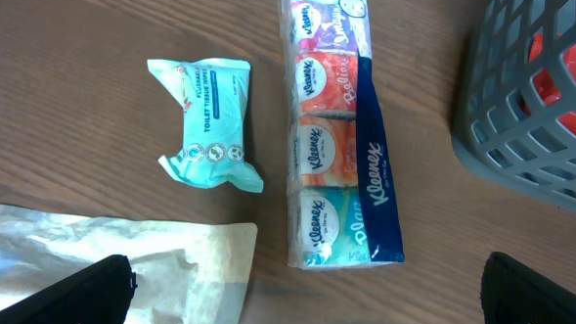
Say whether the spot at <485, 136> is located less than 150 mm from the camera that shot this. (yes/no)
no

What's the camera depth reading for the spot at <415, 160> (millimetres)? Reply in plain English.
It's 294 mm away.

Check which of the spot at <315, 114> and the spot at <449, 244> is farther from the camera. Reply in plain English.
the spot at <449, 244>

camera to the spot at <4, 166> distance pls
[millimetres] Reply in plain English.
Estimated at 253 mm.

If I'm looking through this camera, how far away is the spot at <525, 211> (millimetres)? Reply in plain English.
It's about 290 mm away.

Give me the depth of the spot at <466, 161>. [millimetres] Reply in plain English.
Roughly 287 mm.

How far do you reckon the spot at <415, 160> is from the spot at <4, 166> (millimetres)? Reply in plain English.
~352 mm

